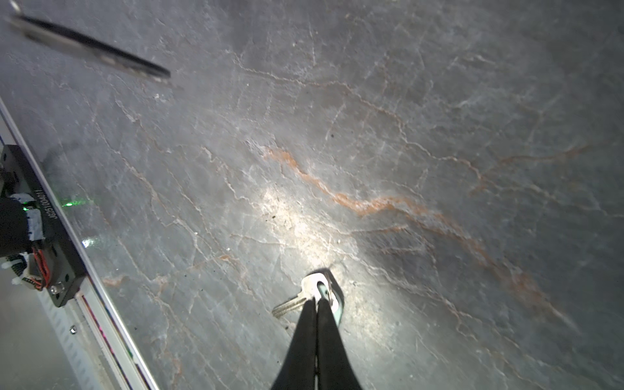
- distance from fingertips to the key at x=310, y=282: 4.8 centimeters
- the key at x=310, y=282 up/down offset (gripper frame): down 2.7 centimeters
